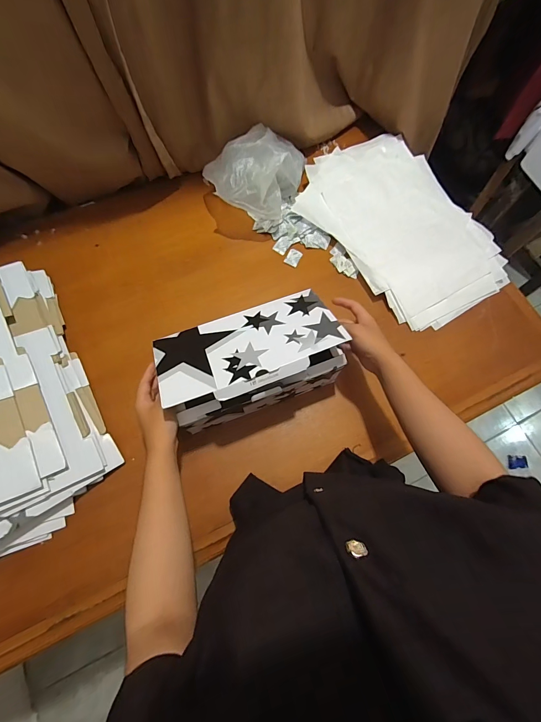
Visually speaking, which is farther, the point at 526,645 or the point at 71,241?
the point at 71,241

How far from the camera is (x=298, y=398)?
58.4 cm

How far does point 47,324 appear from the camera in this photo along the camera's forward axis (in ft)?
1.941

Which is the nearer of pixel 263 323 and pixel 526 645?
pixel 526 645

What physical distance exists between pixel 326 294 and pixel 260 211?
0.210 meters

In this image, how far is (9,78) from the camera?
45.6 cm

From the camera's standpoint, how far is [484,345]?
2.095ft

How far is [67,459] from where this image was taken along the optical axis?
1.643 feet

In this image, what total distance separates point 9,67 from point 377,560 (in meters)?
0.742

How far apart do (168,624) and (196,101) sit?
2.590 ft

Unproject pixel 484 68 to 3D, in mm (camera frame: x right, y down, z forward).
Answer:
(814, -1110, 1213)

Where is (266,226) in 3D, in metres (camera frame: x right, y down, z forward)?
(-0.008, -0.294, 0.700)

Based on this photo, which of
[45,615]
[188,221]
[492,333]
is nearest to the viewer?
[45,615]

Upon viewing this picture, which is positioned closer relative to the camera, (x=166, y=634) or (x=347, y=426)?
(x=166, y=634)

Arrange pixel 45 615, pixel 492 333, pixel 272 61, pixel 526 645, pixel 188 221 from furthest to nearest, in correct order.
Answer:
pixel 188 221 > pixel 492 333 > pixel 272 61 > pixel 45 615 > pixel 526 645

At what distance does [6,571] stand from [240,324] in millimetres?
520

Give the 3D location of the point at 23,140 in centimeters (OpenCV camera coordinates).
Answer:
(-40.3, -36.0, 52.1)

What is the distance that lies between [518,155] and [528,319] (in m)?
0.482

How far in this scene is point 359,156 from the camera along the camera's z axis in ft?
2.408

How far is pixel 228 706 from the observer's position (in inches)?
6.79

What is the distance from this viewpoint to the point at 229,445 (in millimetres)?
565

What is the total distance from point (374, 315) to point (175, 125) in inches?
21.24

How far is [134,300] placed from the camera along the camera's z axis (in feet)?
2.109
